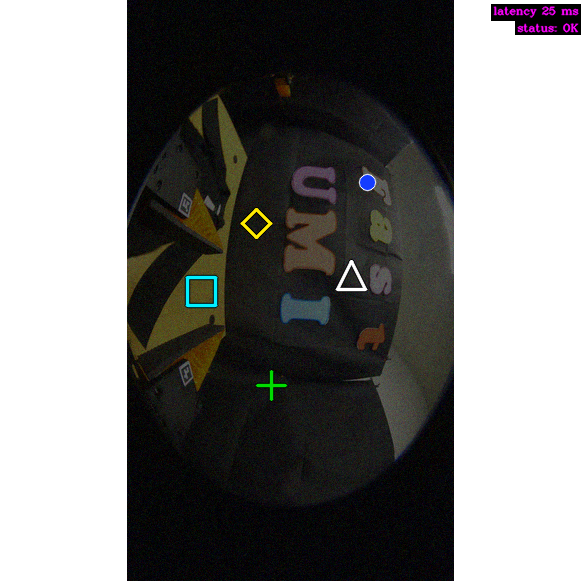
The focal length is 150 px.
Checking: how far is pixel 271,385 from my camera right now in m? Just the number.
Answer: 0.80
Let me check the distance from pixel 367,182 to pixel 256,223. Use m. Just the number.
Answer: 0.93
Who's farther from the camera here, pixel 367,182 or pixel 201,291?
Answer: pixel 367,182
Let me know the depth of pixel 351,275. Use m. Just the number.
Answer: 0.73
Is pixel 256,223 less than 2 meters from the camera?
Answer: yep
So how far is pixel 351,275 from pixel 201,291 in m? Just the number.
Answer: 0.83
